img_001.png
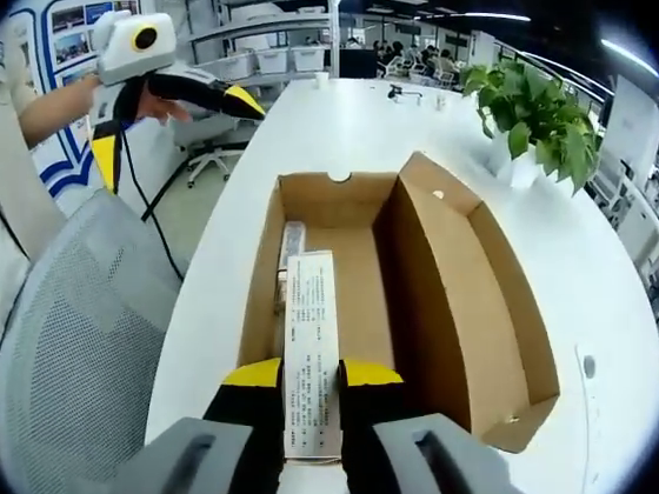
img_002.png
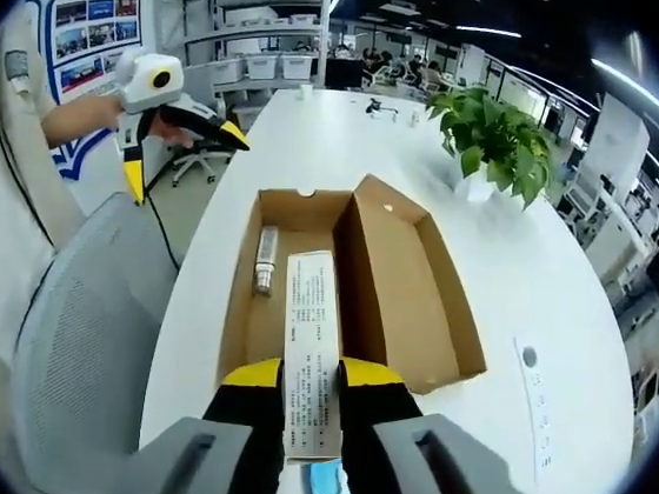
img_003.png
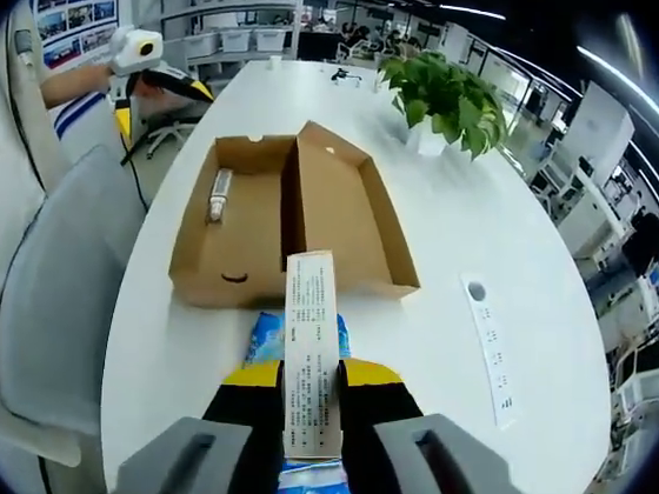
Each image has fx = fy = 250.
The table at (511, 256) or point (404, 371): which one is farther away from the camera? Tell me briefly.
Looks like the table at (511, 256).

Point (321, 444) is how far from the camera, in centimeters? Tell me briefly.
Approximately 8.7 cm.

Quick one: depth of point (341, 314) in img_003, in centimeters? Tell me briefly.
I'd say 32.4 cm.

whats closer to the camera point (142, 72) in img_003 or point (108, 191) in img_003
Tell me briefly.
Point (142, 72) in img_003 sits closer.

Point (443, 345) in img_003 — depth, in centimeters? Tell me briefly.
31.6 cm, roughly.

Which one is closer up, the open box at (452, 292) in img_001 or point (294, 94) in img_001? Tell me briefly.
The open box at (452, 292) in img_001 is closer to the camera.

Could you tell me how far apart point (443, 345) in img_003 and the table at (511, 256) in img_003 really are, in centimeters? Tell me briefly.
I get 31.6 cm.

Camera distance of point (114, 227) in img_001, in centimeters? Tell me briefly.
The depth is 21.0 cm.

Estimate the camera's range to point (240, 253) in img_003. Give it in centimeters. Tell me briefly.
I'd estimate 35.1 cm.

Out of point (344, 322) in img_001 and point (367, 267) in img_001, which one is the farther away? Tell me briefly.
Point (367, 267) in img_001, I'd say.

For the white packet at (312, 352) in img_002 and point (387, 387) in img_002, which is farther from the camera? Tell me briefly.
That's the white packet at (312, 352) in img_002.

